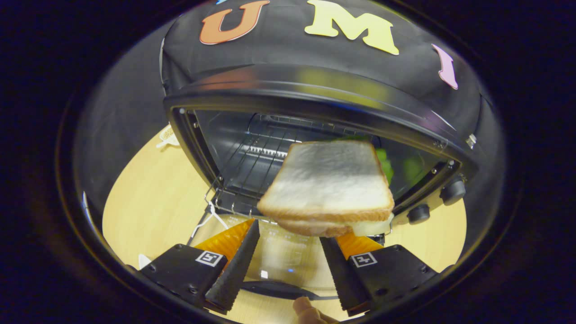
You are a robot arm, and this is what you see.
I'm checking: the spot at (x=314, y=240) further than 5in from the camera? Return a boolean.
true
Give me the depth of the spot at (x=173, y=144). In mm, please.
298mm
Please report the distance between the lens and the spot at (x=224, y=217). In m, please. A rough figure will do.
0.20m
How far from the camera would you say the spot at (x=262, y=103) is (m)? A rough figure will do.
0.07m
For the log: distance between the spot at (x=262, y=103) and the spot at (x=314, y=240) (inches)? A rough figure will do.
8in
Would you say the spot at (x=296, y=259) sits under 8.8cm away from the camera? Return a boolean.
false
